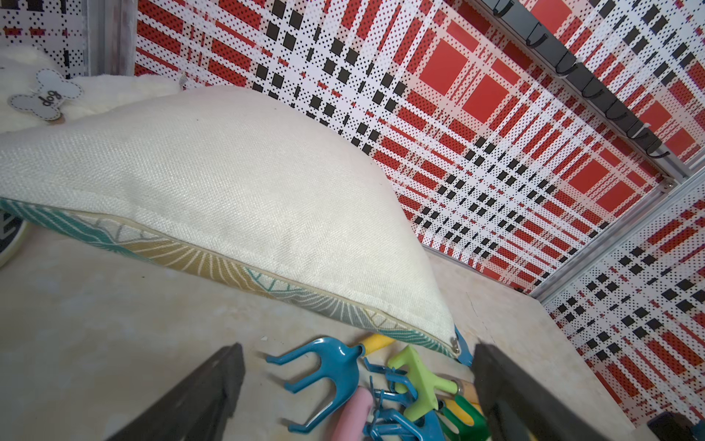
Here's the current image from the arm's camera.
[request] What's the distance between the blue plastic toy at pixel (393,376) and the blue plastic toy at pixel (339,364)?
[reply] about 0.067 meters
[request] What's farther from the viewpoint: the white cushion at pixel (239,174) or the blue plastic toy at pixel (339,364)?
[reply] the blue plastic toy
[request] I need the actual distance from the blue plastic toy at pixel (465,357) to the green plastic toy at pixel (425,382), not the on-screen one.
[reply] about 0.153 meters
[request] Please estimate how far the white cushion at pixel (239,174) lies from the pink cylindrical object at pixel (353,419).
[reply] about 0.241 meters
